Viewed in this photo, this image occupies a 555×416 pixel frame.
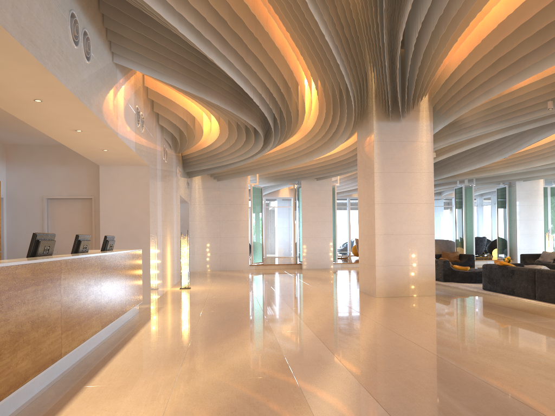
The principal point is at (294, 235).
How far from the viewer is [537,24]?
19.7 feet

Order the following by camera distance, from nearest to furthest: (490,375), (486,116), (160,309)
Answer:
(490,375), (160,309), (486,116)

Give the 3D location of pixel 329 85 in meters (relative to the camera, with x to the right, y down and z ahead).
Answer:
(0.63, -2.64, 8.45)

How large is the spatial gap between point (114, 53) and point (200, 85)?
1.65m

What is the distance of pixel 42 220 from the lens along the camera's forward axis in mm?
8955

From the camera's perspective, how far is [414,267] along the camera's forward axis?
31.8 feet

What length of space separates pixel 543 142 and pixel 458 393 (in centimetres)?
1292

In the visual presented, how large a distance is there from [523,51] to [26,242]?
8849 mm

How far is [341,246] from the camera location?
2717 centimetres

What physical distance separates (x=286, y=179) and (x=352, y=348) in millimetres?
14554

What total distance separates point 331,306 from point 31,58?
6.03 metres

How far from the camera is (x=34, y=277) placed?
3626 mm

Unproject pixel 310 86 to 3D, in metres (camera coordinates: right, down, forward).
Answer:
(0.32, -2.89, 9.34)

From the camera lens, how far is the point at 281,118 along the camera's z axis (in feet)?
39.9

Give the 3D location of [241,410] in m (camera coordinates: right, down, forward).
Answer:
(-0.36, 1.21, 3.32)

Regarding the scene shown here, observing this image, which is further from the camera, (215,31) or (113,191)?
(113,191)

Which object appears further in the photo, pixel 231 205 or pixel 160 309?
pixel 231 205

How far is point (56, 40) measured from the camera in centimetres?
416

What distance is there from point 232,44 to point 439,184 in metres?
18.1

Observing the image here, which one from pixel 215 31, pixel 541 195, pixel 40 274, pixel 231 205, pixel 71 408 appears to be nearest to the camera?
pixel 71 408

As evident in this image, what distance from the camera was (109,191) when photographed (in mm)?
8929

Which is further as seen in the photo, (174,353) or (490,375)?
(174,353)

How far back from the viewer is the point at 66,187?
29.6ft
